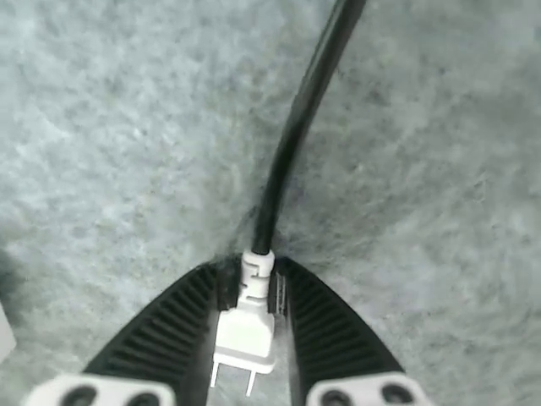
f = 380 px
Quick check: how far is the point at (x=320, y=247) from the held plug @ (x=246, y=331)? 3.6 centimetres
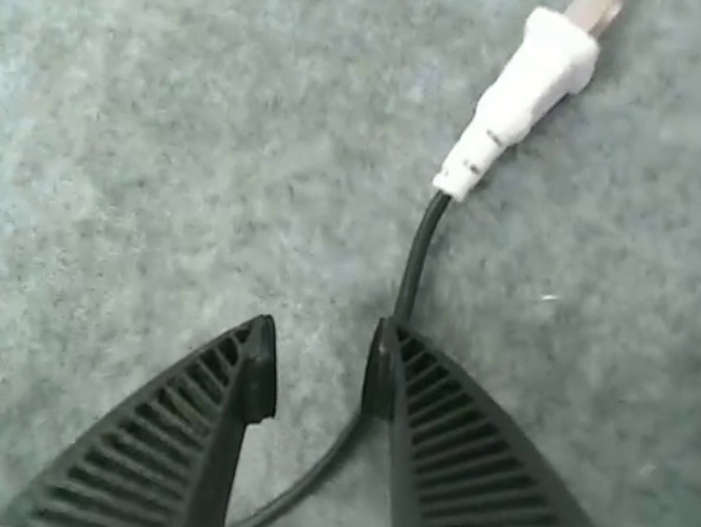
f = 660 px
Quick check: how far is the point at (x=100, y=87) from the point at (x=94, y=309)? 6.3 centimetres
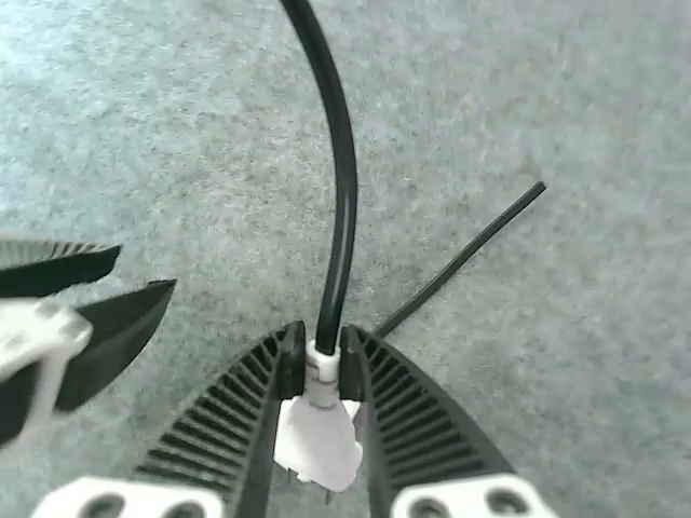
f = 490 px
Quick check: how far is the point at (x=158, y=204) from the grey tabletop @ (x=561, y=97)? 24.3 centimetres
